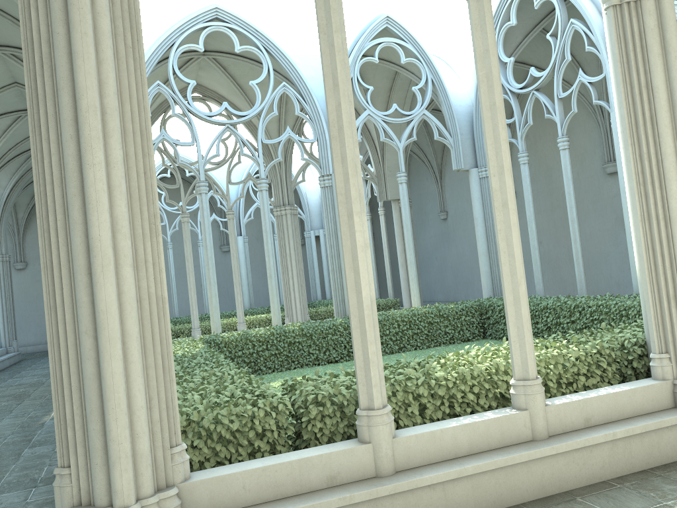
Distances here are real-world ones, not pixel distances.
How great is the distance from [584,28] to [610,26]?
21.4 feet

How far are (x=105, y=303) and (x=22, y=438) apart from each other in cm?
624

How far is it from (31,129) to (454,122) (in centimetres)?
1182

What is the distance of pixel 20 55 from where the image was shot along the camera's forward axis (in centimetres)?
1364

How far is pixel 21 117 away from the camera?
17.7 metres

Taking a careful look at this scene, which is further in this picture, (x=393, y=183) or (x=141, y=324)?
(x=393, y=183)

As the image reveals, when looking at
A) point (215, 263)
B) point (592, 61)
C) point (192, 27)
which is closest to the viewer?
point (192, 27)

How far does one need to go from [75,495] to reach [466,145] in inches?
498

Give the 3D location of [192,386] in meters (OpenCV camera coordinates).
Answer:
(-1.27, 1.15, 5.09)

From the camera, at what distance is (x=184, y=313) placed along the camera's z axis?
93.7ft

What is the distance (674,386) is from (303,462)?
3.22 meters

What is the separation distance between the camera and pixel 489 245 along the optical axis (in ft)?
46.6

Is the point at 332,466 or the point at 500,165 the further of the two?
the point at 500,165

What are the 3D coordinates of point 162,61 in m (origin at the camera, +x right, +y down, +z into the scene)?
(-3.98, -4.34, 13.24)

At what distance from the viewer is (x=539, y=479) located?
4.22 meters

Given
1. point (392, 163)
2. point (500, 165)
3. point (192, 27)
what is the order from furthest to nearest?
point (392, 163) → point (192, 27) → point (500, 165)

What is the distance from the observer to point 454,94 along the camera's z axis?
1476 centimetres

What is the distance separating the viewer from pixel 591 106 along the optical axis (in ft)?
52.6

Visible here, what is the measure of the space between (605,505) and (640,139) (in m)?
2.97

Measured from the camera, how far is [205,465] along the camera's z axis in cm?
401

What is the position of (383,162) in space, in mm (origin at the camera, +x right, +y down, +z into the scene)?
(1410, -2892, 18520)

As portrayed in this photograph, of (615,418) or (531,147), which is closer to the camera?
(615,418)

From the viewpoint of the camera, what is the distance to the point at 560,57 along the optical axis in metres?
11.5
